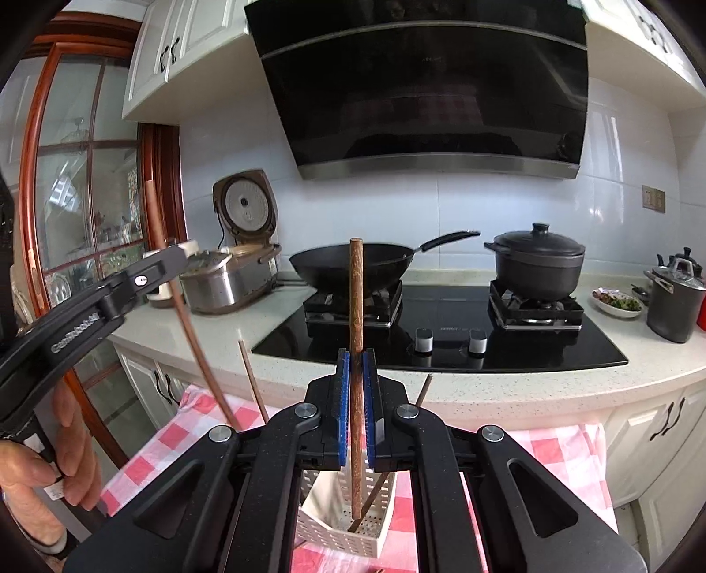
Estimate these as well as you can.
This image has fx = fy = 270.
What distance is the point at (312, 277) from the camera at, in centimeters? 62.1 centimeters
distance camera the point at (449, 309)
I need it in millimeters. 667 millimeters
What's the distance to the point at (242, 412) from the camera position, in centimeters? 49.1 centimeters
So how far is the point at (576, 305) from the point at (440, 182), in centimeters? 56.3 centimeters
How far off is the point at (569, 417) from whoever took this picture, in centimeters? 32.9 centimeters
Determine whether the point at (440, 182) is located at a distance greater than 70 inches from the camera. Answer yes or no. no
